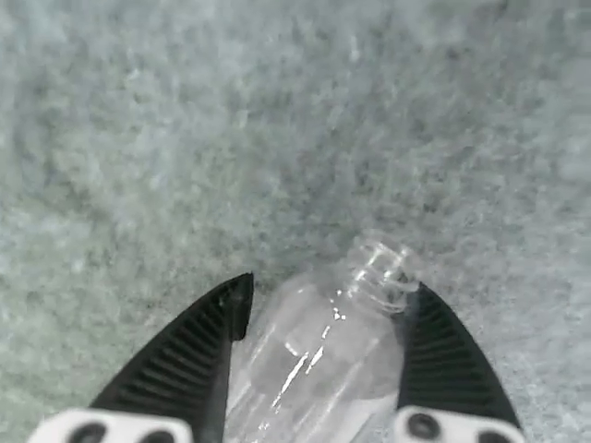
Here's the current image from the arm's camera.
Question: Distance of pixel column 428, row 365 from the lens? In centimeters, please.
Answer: It's roughly 9 cm from the lens.

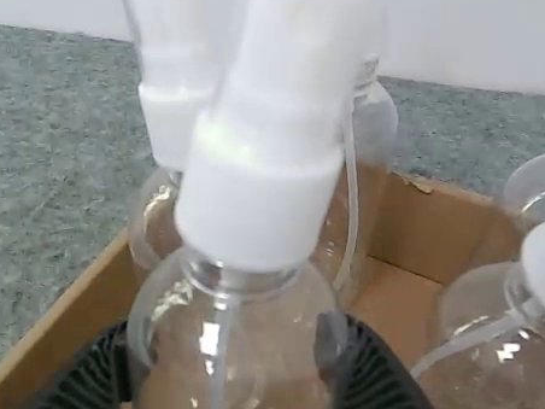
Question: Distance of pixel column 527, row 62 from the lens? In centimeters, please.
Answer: It's roughly 36 cm from the lens.

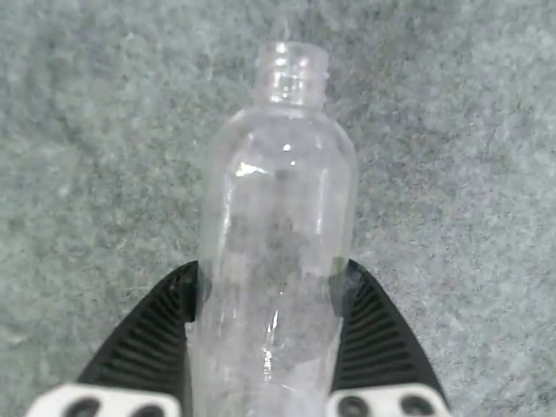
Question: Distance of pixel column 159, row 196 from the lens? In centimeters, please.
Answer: It's roughly 15 cm from the lens.

